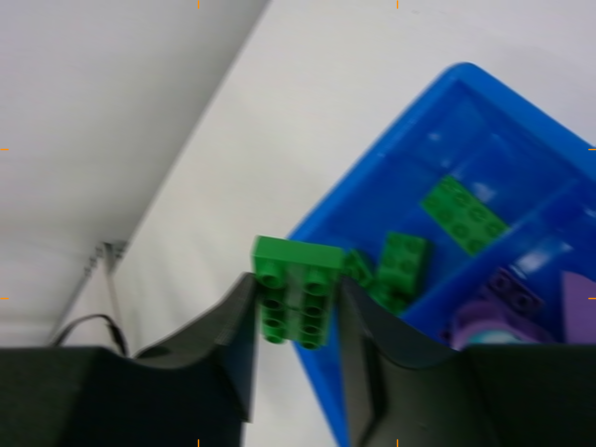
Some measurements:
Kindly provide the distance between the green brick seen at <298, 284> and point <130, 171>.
Looks like 647 mm.
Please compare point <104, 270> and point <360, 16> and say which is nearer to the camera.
Point <360, 16>, by the look of it.
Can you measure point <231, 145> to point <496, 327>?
They're about 413 mm apart.
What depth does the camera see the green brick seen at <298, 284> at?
Around 140 mm.
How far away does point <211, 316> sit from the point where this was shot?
97 mm, roughly.
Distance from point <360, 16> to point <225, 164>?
approx 249 mm
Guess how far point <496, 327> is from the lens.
That's 191 mm.
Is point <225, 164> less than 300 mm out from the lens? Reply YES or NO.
NO
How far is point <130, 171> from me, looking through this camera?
684 mm.
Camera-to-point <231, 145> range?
509 mm.
